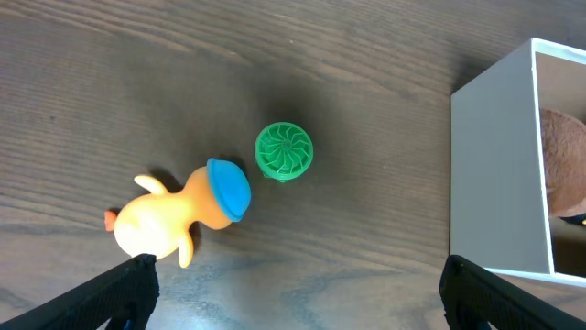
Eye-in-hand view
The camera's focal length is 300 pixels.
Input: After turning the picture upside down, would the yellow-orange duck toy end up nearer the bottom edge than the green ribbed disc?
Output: No
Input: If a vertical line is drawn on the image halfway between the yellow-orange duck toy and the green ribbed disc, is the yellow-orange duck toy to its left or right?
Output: Left
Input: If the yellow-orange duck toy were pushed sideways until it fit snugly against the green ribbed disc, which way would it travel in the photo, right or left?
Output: Right
